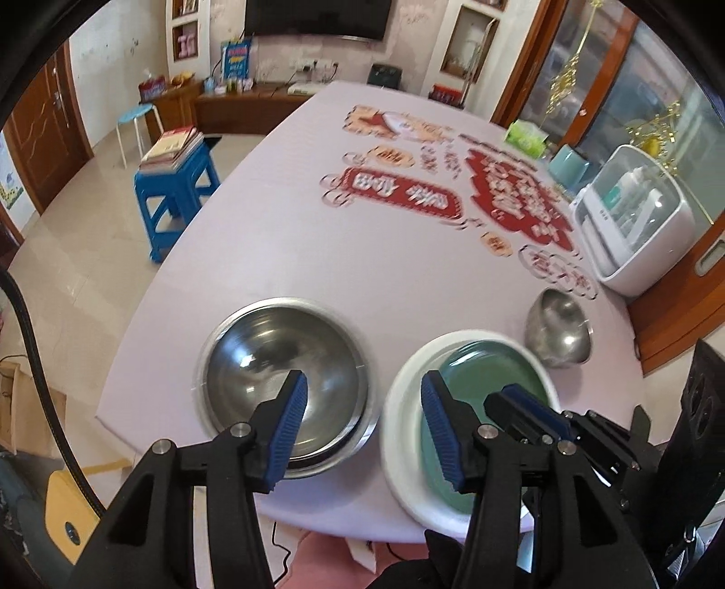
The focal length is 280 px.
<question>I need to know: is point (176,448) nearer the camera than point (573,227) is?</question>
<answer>Yes.</answer>
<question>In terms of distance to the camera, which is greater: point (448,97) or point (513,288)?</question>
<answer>Point (448,97).</answer>
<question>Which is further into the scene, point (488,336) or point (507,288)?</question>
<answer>Point (507,288).</answer>
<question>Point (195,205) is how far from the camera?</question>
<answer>36.3 inches.</answer>
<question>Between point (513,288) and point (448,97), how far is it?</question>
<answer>67.6 inches.</answer>
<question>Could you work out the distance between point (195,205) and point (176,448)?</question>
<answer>45.0 inches.</answer>
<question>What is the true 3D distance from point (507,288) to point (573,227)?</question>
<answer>15.6 inches.</answer>
